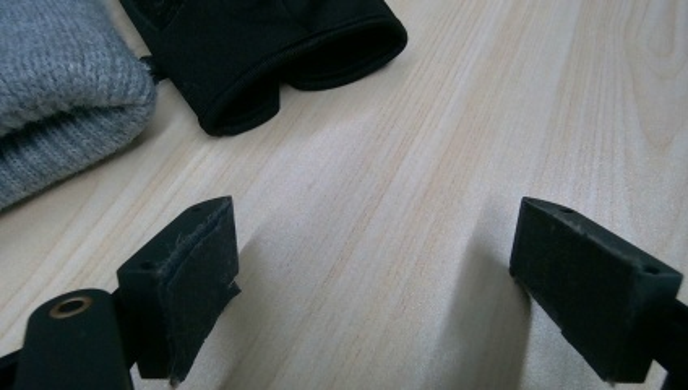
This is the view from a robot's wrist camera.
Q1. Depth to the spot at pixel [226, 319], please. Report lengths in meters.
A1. About 0.098 meters from the camera.

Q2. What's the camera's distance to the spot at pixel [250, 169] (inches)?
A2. The depth is 4.7 inches.

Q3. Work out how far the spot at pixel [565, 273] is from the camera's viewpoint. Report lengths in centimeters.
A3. 7.2 centimeters.

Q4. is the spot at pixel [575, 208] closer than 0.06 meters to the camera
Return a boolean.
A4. False

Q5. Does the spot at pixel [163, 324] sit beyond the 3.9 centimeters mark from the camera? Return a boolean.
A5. True

